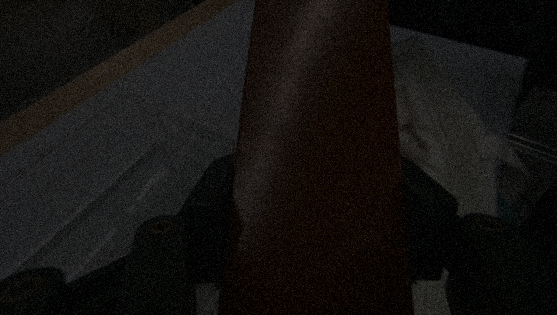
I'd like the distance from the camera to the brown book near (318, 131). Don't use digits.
three inches
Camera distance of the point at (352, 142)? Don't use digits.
three inches
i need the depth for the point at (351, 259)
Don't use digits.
three inches
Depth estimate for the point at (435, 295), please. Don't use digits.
eight inches
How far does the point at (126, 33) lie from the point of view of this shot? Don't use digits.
sixty-one inches
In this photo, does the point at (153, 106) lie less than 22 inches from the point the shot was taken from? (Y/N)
Y
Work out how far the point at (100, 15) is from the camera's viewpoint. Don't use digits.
sixty-five inches
